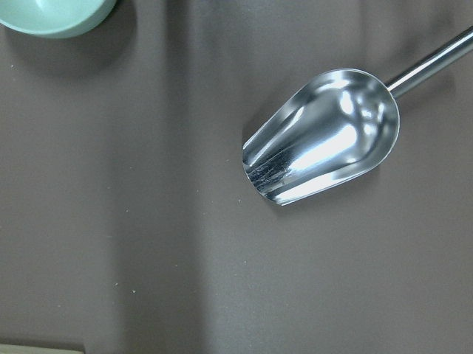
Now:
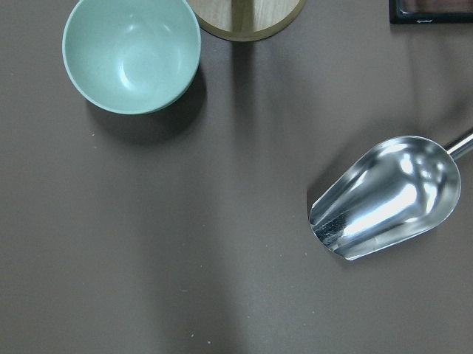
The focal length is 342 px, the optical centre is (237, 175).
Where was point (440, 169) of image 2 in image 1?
[381, 109]
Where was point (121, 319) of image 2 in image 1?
[42, 265]
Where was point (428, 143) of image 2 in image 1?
[369, 79]
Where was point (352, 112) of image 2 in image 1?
[295, 48]
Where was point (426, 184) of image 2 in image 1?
[366, 125]
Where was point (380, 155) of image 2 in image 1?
[318, 91]
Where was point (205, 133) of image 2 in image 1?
[135, 66]
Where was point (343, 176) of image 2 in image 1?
[278, 112]
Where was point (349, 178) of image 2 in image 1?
[285, 115]
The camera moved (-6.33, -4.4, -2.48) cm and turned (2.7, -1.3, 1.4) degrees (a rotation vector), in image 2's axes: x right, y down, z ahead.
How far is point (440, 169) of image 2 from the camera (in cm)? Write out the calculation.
In image 1: (381, 109)
Lens distortion: small
Corrected for the turn = (381, 109) rotated by (-2.7, 1.3, -1.4) degrees = (388, 121)
Parallax in x = 388 - 440 = -52 px
Pixels from centre = 388 - 237 = 151 px
Depth = (focal length * move right - pixels from centre * move ahead) / parallax = (342 * (-6.33) - 151 * (-2.48)) / (-52) = (-2164.86 - (-374.48)) / (-52) = -1790.38 / (-52) = 34.4 cm
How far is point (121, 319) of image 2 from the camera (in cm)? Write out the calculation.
In image 1: (42, 265)
Lens distortion: small
Corrected for the turn = (42, 265) rotated by (-2.7, 1.3, -1.4) degrees = (52, 286)
Parallax in x = 52 - 121 = -69 px
Pixels from centre = 52 - 237 = -185 px
Depth = (focal length * move right - pixels from centre * move ahead) / parallax = (342 * (-6.33) - (-185) * (-2.48)) / (-69) = (-2164.86 - 458.8) / (-69) = -2623.66 / (-69) = 38.0 cm
